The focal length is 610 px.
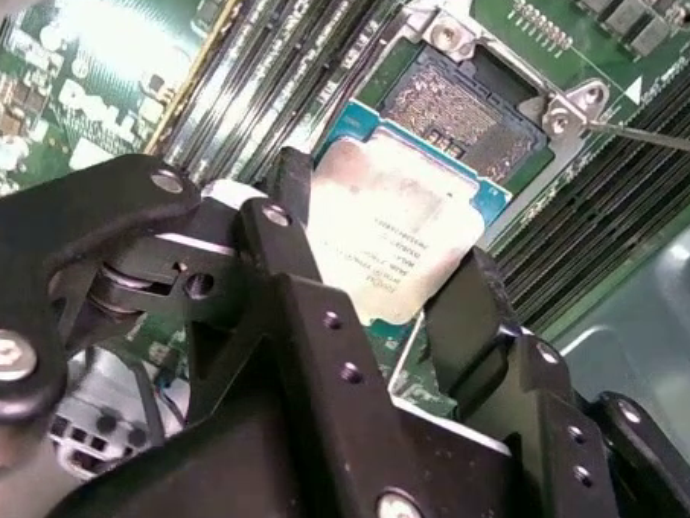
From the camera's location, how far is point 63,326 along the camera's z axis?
0.088m

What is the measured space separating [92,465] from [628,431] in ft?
0.858

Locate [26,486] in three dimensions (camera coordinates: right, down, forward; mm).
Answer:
(-32, 23, 60)

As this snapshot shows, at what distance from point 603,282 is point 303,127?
0.128 m

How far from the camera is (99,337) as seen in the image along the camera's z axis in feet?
0.319

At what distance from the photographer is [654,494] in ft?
0.328

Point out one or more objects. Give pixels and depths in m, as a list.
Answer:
- cpu (393,235): 0.145 m

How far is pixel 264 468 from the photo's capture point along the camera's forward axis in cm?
6.7

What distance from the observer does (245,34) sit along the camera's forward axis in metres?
0.184

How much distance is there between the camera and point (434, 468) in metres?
0.080

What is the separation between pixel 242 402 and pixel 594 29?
166mm

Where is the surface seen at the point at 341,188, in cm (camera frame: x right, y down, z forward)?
(-0.1, -1.7, 14.2)

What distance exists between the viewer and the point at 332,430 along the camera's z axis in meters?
0.067

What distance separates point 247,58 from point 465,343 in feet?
0.369

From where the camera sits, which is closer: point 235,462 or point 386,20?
point 235,462

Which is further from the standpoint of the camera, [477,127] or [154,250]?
[477,127]

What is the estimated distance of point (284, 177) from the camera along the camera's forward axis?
0.425 ft

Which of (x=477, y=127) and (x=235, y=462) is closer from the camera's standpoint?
(x=235, y=462)
